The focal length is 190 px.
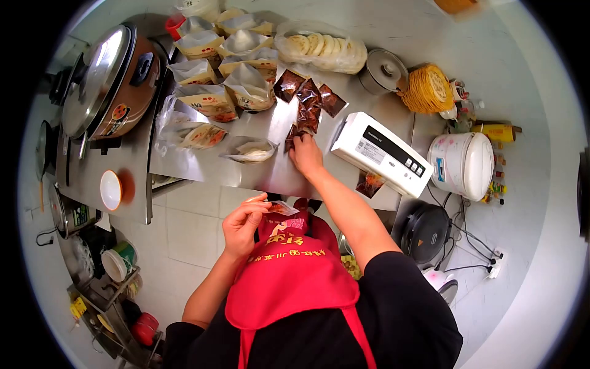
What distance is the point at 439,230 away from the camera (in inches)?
27.79

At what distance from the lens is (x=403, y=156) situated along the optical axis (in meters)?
0.565

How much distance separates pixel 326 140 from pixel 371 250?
1.430 ft

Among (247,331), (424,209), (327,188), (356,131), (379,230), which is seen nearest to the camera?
(247,331)

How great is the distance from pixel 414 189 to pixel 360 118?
34.1cm

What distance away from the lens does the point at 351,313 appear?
0.662ft

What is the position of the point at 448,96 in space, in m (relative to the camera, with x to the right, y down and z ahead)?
(0.535, -0.367, 0.483)

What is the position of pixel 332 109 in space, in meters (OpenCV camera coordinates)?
(0.092, -0.288, 0.592)

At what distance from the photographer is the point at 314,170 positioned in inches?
19.78

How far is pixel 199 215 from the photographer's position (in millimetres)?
1303

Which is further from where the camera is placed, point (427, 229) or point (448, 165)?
point (427, 229)

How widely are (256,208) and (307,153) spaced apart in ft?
0.782

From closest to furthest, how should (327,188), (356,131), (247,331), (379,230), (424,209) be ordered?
1. (247,331)
2. (379,230)
3. (327,188)
4. (356,131)
5. (424,209)

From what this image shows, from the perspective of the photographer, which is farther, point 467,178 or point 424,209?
point 424,209

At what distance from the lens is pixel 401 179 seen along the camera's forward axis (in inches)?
23.75

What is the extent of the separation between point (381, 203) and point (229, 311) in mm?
749

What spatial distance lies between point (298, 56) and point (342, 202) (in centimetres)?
43.6

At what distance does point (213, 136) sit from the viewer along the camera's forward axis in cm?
47.1

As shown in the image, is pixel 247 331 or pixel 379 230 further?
pixel 379 230

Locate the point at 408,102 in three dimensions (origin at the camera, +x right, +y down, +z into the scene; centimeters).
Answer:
(39.3, -34.8, 57.7)

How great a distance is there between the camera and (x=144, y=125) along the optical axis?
523 mm

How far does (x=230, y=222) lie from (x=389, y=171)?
51.0 cm

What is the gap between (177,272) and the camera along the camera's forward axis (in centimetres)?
147.3
